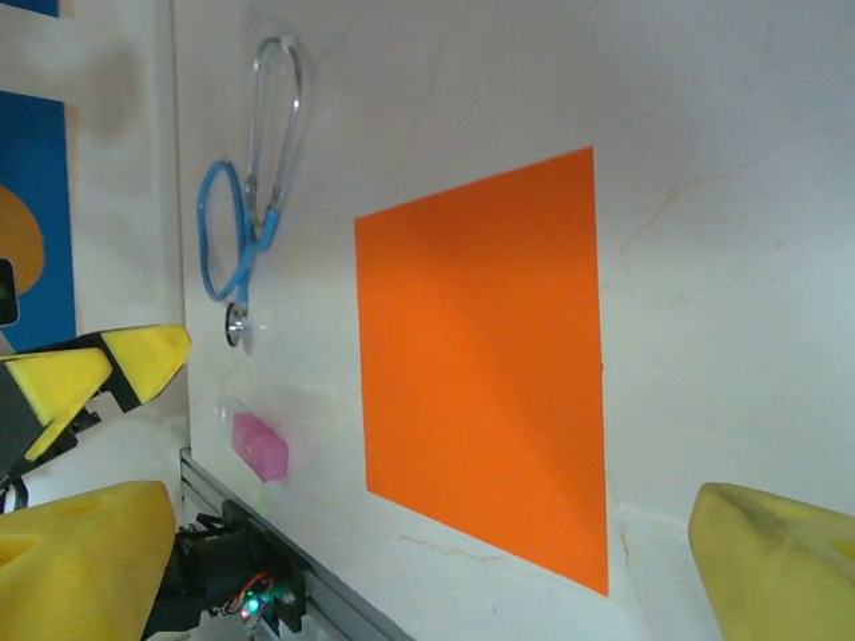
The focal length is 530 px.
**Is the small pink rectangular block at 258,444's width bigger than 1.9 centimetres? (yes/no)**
Yes.

